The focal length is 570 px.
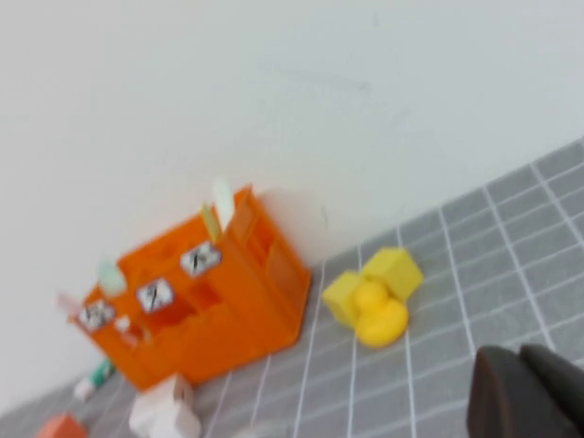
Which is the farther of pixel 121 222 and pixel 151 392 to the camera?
pixel 121 222

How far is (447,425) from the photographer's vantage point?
35.4 cm

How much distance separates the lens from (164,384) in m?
0.552

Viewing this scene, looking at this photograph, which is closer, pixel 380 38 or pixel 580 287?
pixel 580 287

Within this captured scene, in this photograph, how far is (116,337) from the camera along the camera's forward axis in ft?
1.821

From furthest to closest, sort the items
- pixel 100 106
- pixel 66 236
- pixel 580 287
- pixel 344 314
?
1. pixel 66 236
2. pixel 100 106
3. pixel 344 314
4. pixel 580 287

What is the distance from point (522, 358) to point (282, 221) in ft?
1.784

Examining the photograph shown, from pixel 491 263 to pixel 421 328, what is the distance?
8.2 cm

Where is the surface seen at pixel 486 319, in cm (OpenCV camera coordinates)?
(14.0, 7.3, 41.6)

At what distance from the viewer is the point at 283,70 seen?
1.891ft

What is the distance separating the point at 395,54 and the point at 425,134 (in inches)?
3.30

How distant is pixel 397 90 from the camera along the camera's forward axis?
1.863 feet

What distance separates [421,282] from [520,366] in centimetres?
40.8

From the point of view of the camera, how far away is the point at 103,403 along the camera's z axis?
67.2 cm

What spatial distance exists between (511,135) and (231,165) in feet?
0.940

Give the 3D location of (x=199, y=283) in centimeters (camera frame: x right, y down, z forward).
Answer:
(-8.5, 6.0, 52.7)

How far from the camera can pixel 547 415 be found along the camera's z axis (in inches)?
3.44

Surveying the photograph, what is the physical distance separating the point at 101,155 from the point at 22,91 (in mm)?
106

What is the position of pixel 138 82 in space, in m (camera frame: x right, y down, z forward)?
(-0.159, -0.143, 0.604)

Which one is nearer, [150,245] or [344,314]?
[344,314]

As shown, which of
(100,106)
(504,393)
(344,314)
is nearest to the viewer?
(504,393)

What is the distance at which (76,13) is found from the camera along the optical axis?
1.916ft

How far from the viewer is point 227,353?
54.9 cm
